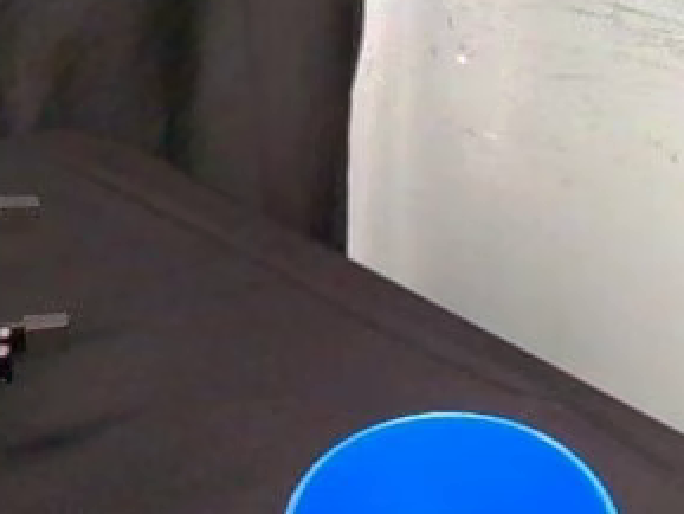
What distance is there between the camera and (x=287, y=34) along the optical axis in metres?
0.920

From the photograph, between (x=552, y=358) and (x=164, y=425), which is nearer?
(x=164, y=425)

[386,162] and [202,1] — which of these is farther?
[386,162]

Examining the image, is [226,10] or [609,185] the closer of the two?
[609,185]

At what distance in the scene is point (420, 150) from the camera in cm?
98.5

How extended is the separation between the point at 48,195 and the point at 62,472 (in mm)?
360

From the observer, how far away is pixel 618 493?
44.3cm

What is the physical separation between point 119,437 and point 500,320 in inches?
21.59

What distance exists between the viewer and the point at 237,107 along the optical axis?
0.961 metres

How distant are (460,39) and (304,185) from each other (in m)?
0.204

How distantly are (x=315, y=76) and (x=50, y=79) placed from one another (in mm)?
240

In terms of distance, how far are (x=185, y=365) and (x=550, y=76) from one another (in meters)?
0.452

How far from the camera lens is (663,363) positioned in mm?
802

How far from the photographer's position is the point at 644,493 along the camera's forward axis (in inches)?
17.45

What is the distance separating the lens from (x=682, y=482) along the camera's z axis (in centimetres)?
45.1

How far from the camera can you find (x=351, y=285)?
638 millimetres

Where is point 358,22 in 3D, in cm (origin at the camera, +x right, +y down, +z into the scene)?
(1.7, -21.6, 90.7)

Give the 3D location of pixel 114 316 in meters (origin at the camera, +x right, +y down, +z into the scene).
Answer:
(-0.142, 0.038, 0.594)

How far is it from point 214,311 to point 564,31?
405 mm

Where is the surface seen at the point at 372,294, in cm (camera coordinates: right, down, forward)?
(2.1, 2.6, 62.7)

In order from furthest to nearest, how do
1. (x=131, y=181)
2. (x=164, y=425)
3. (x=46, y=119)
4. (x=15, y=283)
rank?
(x=46, y=119)
(x=131, y=181)
(x=15, y=283)
(x=164, y=425)

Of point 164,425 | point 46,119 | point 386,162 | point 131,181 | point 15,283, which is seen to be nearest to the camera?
point 164,425

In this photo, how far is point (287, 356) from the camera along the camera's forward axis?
55.4 centimetres
